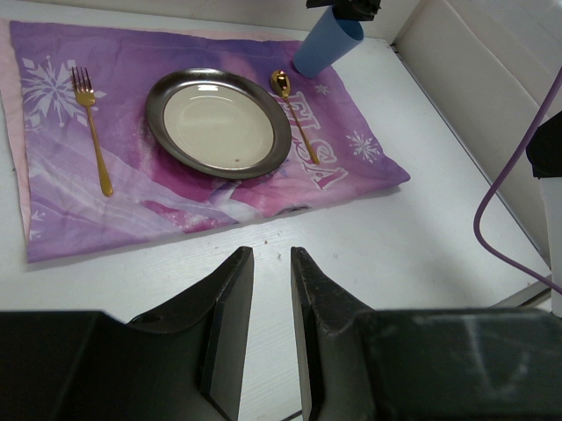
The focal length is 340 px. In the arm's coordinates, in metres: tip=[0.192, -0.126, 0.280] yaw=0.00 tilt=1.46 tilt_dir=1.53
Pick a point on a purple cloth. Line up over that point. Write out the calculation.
Purple cloth: at (162, 199)
Going straight down, the gripper lands at: (190, 359)
Gap right in the picture ≈ -0.062 m
Gap up in the picture ≈ 0.186 m
Picture right, in the arm's axes = (cos(yaw), sin(yaw)) = (cos(0.00), sin(0.00)) = (1.000, 0.000)
Picture up, in the arm's axes = (-sin(yaw), cos(yaw)) = (0.000, 1.000)
Move = gap right × picture right + gap up × picture up = -0.062 × (1.000, 0.000) + 0.186 × (0.000, 1.000) = (-0.062, 0.186) m
Goal = tip + move = (0.192, -0.126) + (-0.062, 0.186) = (0.130, 0.060) m
Distance to move = √((-0.062)² + 0.186²) = 0.196 m
Lined up before moving (within 0.02 m)? 0.196 ≥ 0.02, so no
